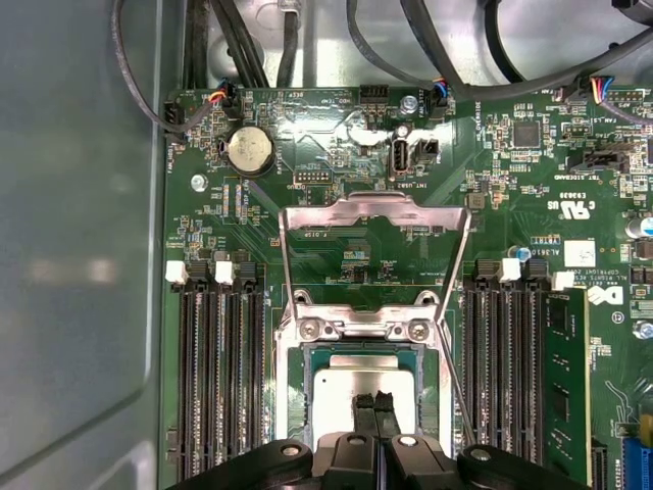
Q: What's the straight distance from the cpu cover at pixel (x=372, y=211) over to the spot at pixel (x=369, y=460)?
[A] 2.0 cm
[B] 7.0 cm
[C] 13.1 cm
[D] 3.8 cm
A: [B]
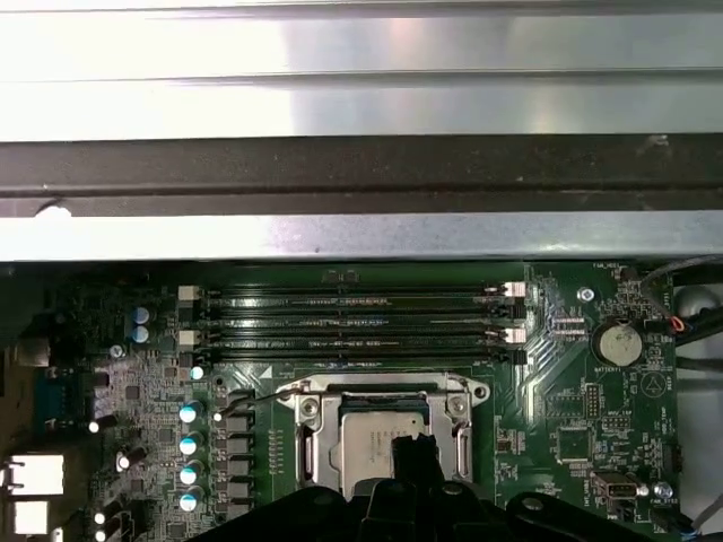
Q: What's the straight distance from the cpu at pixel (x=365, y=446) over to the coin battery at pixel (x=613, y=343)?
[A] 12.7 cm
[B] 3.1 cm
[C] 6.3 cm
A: [A]
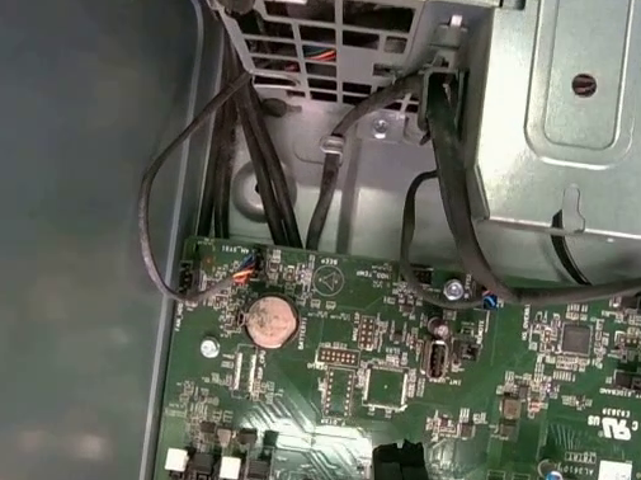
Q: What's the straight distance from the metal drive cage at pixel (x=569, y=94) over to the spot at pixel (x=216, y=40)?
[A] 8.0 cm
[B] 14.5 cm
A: [B]
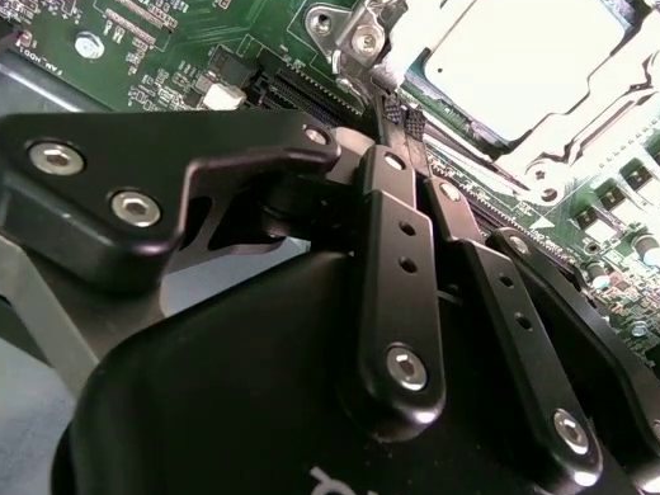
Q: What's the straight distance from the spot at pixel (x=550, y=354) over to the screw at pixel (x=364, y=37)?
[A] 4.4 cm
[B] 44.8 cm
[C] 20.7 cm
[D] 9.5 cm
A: [D]
